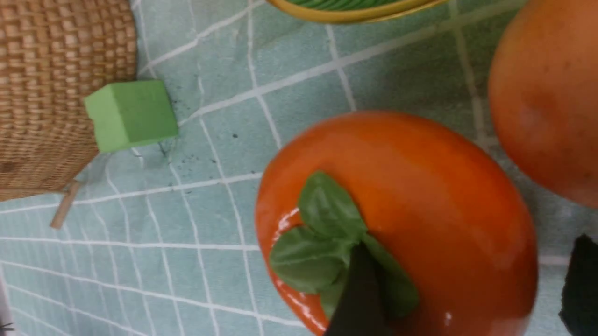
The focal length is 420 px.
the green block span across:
46 millimeters.
